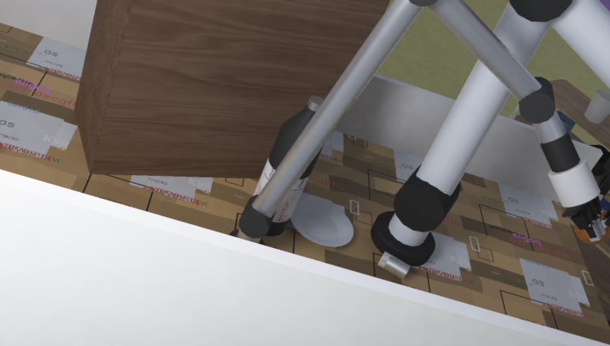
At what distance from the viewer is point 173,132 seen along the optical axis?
1.514m

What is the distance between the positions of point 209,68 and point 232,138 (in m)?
0.188

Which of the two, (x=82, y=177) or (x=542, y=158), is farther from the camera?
(x=542, y=158)

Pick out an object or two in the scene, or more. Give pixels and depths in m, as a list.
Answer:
- battery (393, 265): 1.578 m
- plate (321, 223): 1.640 m

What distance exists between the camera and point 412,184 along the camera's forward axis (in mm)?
1542

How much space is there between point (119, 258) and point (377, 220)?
93.6 centimetres

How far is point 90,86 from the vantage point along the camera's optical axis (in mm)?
1526

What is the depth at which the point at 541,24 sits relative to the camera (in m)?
1.328

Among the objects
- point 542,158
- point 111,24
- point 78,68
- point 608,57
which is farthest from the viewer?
point 542,158

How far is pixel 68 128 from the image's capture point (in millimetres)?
1595

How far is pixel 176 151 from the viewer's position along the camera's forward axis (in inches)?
61.02

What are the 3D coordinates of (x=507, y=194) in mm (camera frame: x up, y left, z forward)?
(-56, -533, 2012)

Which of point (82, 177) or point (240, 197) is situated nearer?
point (82, 177)

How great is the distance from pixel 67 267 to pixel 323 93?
87.0 cm

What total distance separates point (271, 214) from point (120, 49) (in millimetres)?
398

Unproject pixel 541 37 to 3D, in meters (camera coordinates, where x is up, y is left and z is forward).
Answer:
(0.239, -0.418, 1.354)

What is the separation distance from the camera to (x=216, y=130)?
1.550 m

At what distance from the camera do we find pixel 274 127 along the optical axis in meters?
1.601
